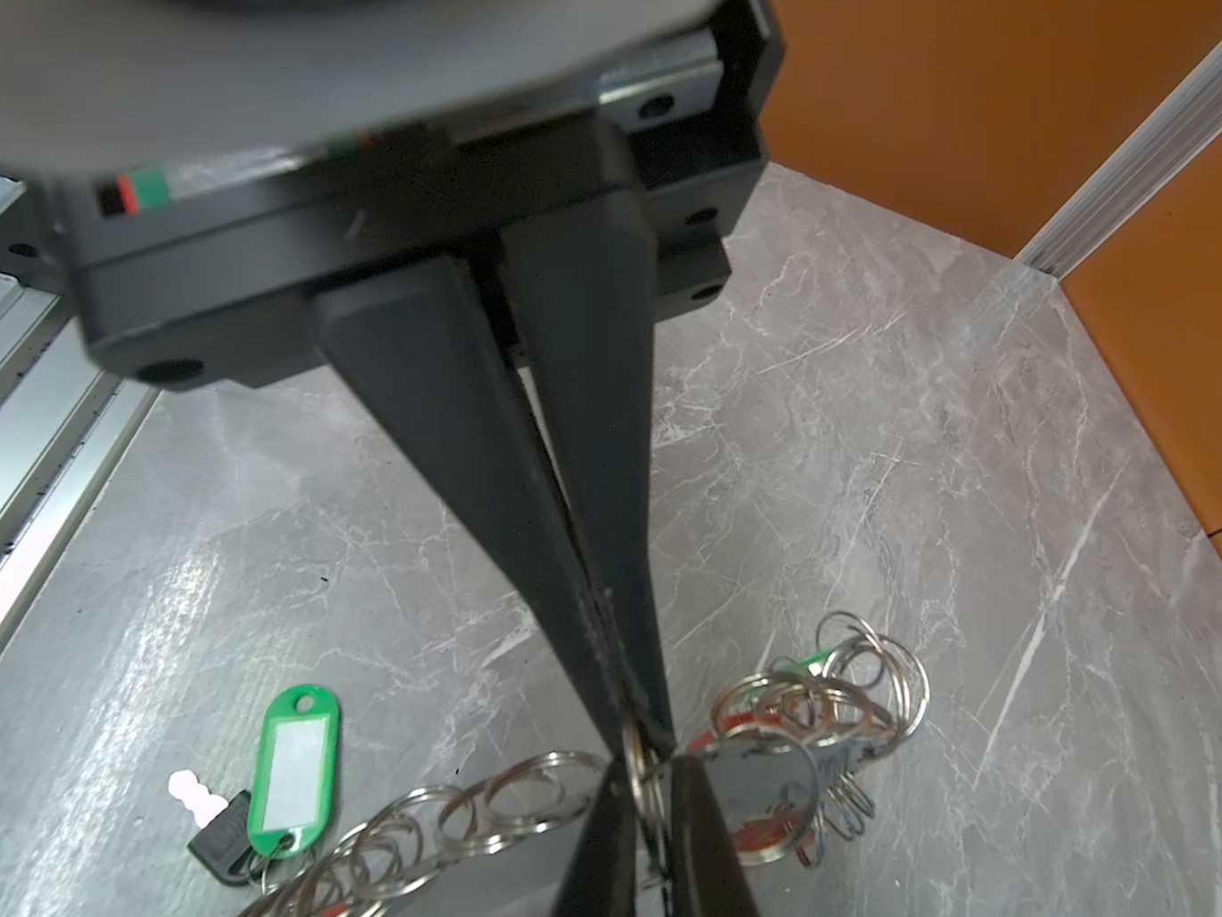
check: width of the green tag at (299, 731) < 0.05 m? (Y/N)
Y
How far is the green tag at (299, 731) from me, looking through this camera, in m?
Approximately 0.202 m.
